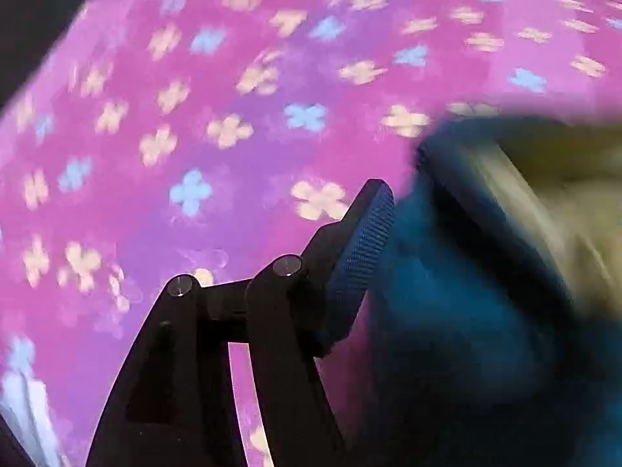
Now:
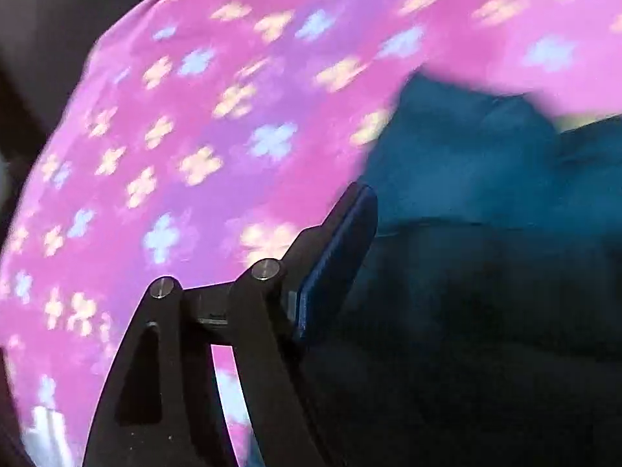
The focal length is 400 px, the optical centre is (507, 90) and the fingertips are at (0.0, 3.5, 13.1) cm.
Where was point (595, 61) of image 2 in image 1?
[562, 92]
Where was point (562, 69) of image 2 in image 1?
[539, 95]
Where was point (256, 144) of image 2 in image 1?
[290, 118]
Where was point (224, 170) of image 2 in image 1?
[257, 137]
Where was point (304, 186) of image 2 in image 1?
[346, 156]
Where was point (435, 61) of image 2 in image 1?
[443, 74]
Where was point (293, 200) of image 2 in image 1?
[336, 166]
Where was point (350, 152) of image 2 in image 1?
[385, 132]
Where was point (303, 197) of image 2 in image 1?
[346, 165]
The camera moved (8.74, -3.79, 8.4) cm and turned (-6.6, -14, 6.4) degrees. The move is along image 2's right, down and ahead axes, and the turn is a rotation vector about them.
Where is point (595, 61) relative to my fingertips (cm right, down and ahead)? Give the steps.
Match in image 1: (562, 92)
Lens distortion: small
Corrected for the turn = (562, 92) rotated by (6.6, 14, -6.4) degrees = (665, 32)
Parallax in x = 665 − 595 = 70 px
Pixels from centre = 665 − 507 = 158 px
Depth = (focal length × move right − pixels from centre × move ahead) ÷ parallax = (400 × 8.74 − 158 × 8.4) ÷ 70 = (3496 − 1327.2) ÷ 70 = 2168.8 ÷ 70 = 31.0 cm
Right of the camera ≈ 7.0 cm
Down from the camera ≈ -2.2 cm
From the fingertips = (right, down, depth) − fingertips = (7.0, -2.2, 31.0) − (0.0, 3.5, 13.1) = (7.0, -5.7, 17.9) cm
Would closing now pinch that exact spot? no
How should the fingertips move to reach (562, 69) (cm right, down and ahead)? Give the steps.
Match in image 1: (539, 95)
Lens distortion: small
Corrected for the turn = (539, 95) rotated by (6.6, 14, -6.4) degrees = (640, 38)
Parallax in x = 640 − 562 = 78 px
Pixels from centre = 640 − 507 = 133 px
Depth = (focal length × move right − pixels from centre × move ahead) ÷ parallax = (400 × 8.74 − 133 × 8.4) ÷ 78 = (3496 − 1117.2) ÷ 78 = 2378.8 ÷ 78 = 30.5 cm
Right of the camera = (x − centre x) × depth ÷ focal length = (562 − 507) × 30.5 ÷ 400 = 4.2 cm
Down from the camera = (y − centre y) × depth ÷ focal length = (69 − 90) × 30.5 ÷ 400 = -1.6 cm
From the fingertips = (right, down, depth) − fingertips = (4.2, -1.6, 30.5) − (0.0, 3.5, 13.1) = (4.2, -5.1, 17.4) cm
Would closing now pinch that exact spot? no
